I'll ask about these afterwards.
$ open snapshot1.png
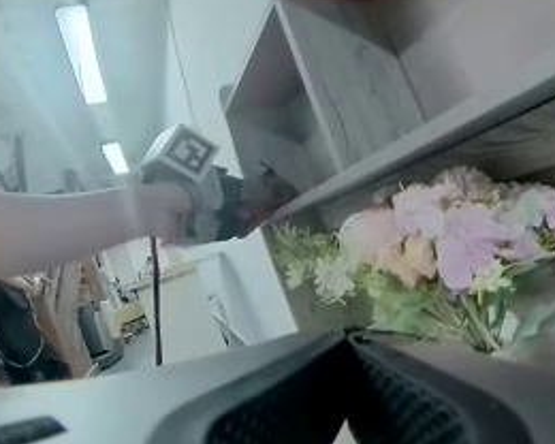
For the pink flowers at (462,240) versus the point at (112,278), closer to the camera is the pink flowers at (462,240).
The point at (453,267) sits 0.203 m from the camera.
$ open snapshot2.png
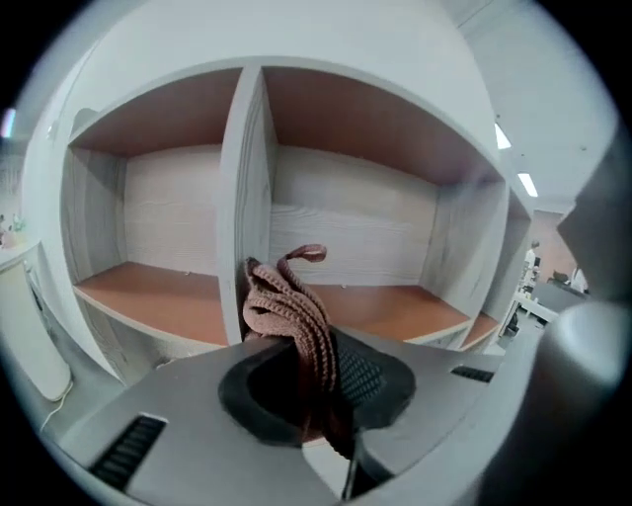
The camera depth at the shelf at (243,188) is 0.089 m.
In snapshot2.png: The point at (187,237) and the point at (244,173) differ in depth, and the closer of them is the point at (244,173).
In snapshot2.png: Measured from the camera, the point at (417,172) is 0.198 m away.
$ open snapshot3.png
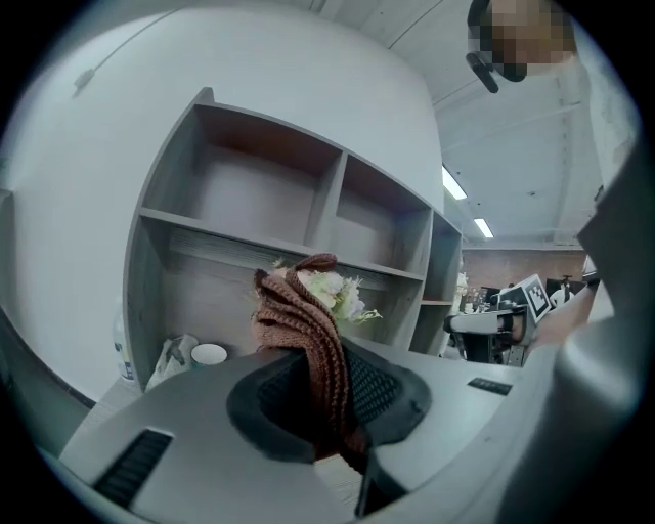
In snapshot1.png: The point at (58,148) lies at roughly 3.686 m from the camera.
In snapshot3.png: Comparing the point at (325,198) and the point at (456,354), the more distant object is the point at (456,354).
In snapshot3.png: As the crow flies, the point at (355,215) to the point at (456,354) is 3.065 m.
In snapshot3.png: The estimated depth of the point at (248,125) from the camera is 0.219 m.
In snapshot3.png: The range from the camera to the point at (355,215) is 0.437 m.
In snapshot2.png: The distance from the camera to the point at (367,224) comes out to 0.230 m.
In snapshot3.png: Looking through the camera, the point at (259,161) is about 0.316 m away.
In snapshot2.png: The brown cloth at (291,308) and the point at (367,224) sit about 0.188 m from each other.
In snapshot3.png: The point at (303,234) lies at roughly 0.373 m from the camera.
